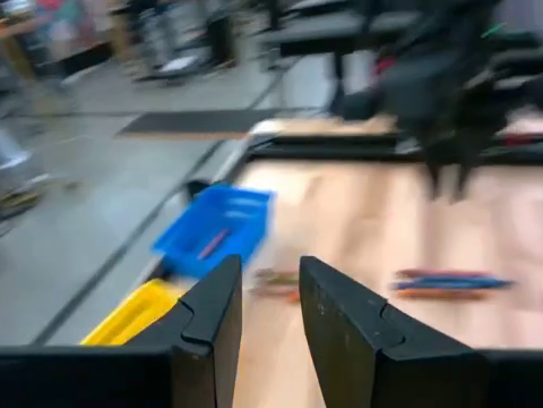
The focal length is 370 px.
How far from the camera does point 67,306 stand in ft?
5.31

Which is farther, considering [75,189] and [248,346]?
[75,189]

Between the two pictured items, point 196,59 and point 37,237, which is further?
point 196,59

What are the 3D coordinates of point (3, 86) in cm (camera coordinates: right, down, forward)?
(-301.1, -132.2, 384.5)

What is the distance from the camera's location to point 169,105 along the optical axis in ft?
12.05

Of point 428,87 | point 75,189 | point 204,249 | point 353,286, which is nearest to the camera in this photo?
point 353,286

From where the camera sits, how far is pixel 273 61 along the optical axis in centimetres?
100.9

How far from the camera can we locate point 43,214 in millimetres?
2335

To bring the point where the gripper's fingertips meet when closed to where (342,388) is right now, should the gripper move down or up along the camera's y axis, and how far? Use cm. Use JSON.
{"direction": "down", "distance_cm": 1.7}

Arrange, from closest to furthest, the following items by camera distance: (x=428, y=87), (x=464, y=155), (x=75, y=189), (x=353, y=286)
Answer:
(x=353, y=286) < (x=428, y=87) < (x=464, y=155) < (x=75, y=189)

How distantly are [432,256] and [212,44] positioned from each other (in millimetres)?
4366

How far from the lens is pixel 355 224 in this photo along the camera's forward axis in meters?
0.54

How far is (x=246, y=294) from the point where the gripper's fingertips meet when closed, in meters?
0.36

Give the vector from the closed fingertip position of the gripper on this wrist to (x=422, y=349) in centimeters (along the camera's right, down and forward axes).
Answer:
(2.4, 0.3, -5.0)

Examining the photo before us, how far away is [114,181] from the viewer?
8.373 feet

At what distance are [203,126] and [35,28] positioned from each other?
2.08 m

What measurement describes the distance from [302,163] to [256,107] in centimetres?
267.3

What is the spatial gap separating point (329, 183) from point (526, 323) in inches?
13.03

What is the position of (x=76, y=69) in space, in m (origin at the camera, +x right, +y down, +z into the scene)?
(-2.896, -1.992, 5.182)

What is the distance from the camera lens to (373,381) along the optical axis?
63 mm

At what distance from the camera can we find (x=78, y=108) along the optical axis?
4140mm

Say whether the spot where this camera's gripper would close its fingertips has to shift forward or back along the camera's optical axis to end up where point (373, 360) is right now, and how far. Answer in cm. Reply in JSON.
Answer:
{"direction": "back", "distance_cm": 4.7}

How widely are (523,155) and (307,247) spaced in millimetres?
358

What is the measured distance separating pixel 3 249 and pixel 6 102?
9.524 feet

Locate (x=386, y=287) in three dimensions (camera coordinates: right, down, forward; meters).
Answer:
(0.133, 0.097, 0.440)

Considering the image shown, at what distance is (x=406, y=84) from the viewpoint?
26.2 cm

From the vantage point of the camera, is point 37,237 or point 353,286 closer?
point 353,286
